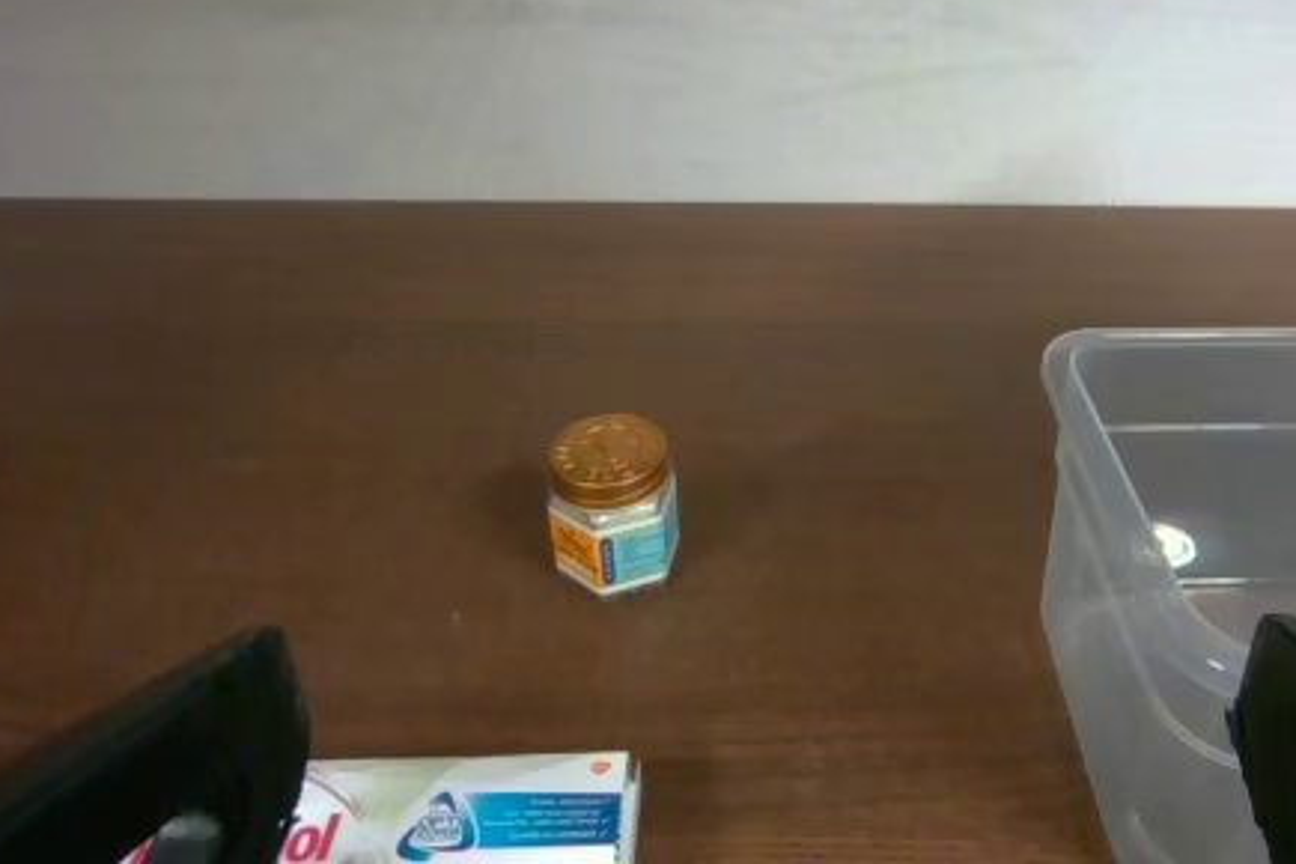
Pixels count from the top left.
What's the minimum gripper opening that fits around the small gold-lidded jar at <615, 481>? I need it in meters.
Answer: 0.043 meters
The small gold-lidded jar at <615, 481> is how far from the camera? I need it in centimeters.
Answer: 31.9 centimeters
